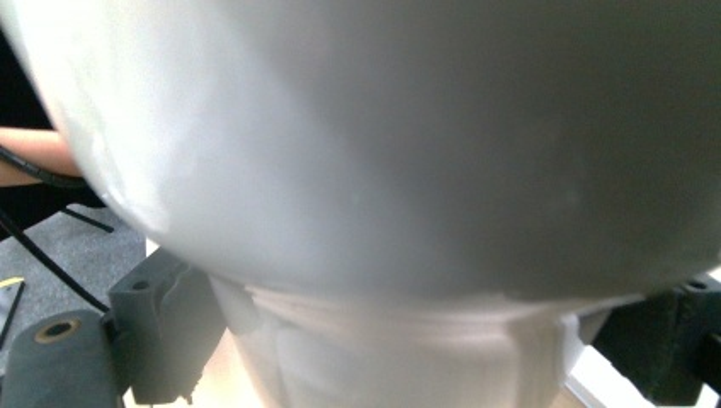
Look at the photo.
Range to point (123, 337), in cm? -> 7 cm
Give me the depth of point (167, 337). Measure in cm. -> 7 cm
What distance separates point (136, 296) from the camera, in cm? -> 6 cm
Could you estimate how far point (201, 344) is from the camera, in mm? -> 78 mm
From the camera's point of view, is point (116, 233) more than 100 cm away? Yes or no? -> yes
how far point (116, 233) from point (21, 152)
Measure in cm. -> 136 cm
